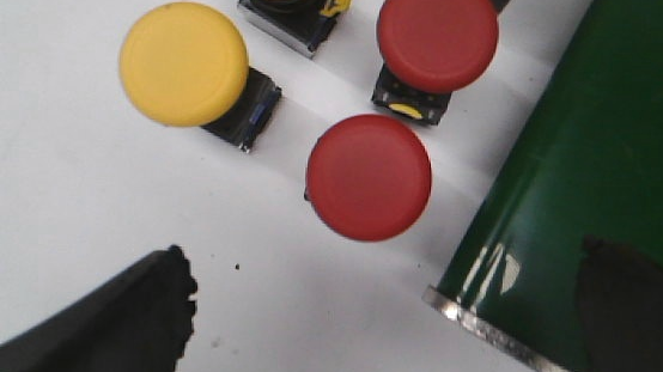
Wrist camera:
[request] The larger bright yellow round button seen at x=184, y=66 — depth? Answer in a sentence.
[reply] The distance from the camera to the larger bright yellow round button seen at x=184, y=66 is 6.9 inches.
[request] Would the larger bright yellow round button seen at x=184, y=66 make it through a 0.6 inches-wide passage? (Y/N)
[reply] N.
